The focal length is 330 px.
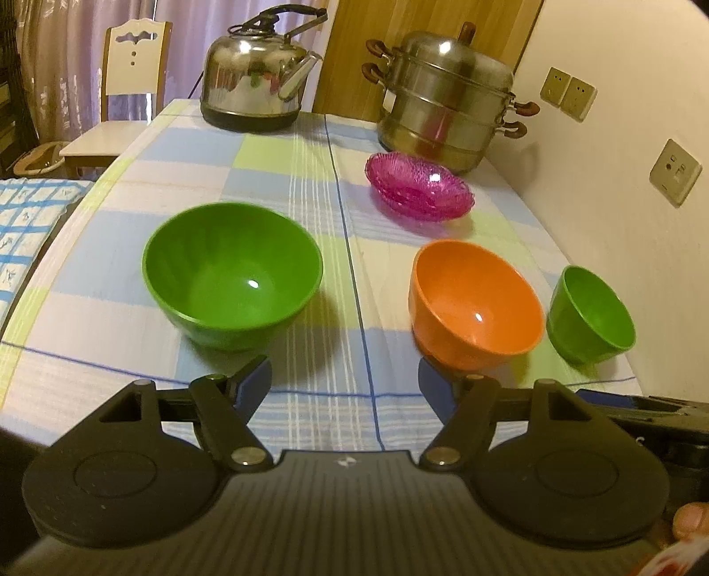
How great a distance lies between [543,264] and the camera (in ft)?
1.751

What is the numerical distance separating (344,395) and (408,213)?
30.3 centimetres

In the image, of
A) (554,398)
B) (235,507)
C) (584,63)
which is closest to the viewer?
(235,507)

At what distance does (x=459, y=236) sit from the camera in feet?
1.708

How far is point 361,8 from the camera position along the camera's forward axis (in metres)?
0.587

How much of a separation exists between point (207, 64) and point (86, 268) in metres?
0.487

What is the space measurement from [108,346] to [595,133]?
86.2 cm

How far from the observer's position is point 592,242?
0.520 meters

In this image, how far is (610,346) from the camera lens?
0.981ft

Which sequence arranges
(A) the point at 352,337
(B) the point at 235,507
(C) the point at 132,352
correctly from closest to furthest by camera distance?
(B) the point at 235,507, (C) the point at 132,352, (A) the point at 352,337

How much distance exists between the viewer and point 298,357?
0.992ft

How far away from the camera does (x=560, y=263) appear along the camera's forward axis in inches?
21.93

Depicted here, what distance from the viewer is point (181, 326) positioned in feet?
0.735

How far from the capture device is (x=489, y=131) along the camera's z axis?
60.2 cm

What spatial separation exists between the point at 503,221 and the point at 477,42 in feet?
1.683

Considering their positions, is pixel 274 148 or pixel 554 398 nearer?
pixel 554 398

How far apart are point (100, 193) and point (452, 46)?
66.7cm

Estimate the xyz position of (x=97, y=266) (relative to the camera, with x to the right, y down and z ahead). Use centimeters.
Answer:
(-28.5, -1.6, 30.2)

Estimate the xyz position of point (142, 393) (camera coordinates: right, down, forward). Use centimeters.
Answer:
(-5.9, 3.3, 7.9)

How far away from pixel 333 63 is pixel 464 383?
82.6cm

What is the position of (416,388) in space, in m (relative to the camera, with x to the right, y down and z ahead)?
(0.068, 0.104, 0.306)

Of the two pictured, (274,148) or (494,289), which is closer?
(494,289)
